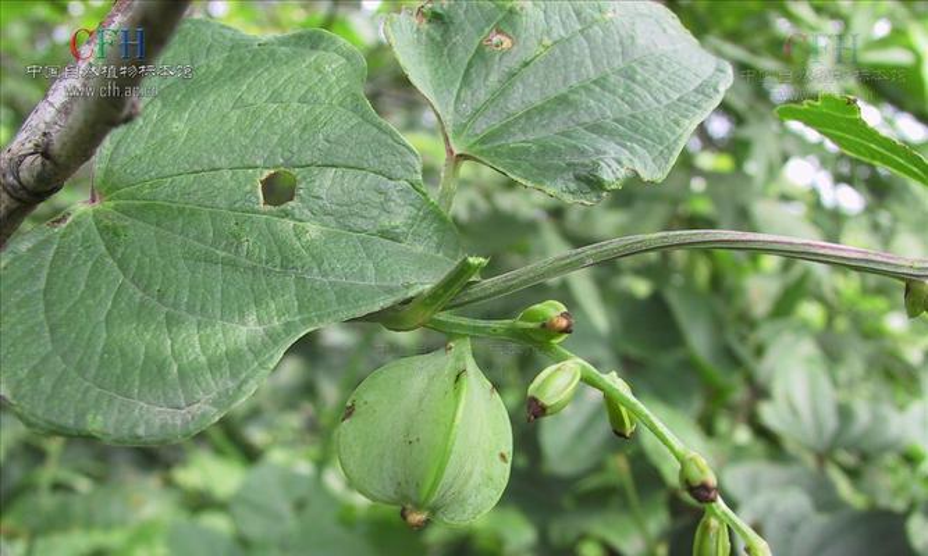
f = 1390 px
<question>What's the camera depth reading for the small green flower bud seen at (619, 410)?
[A] 16.8cm [B] 7.2cm [C] 4.7cm [D] 11.0cm</question>
<answer>[A]</answer>
<question>Give me the range from the camera to the green winged fruit capsule seen at (427, 438).
[A] 24.0cm [B] 16.2cm</question>
<answer>[B]</answer>
<question>Any idea how far the green stem seen at (622, 399) is from the small green flower bud seen at (619, 410)?</question>
<answer>0.4cm</answer>
